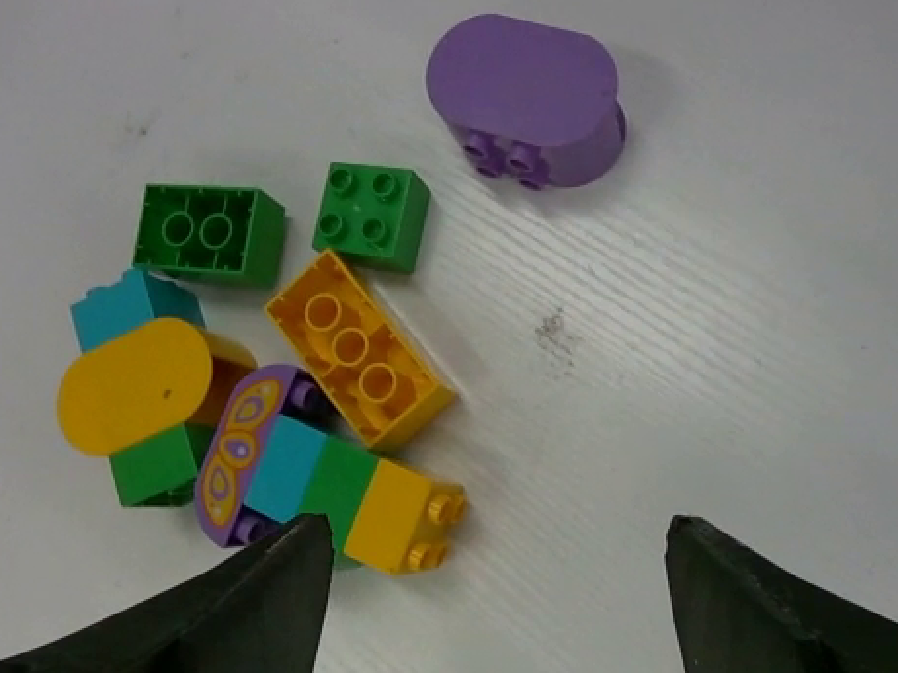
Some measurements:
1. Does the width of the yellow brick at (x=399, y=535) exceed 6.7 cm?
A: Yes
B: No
B
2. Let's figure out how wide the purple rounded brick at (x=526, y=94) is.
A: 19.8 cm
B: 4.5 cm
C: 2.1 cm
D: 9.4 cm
B
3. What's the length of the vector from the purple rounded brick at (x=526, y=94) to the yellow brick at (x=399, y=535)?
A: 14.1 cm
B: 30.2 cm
A
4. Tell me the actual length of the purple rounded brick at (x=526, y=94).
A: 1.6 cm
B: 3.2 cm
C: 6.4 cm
C
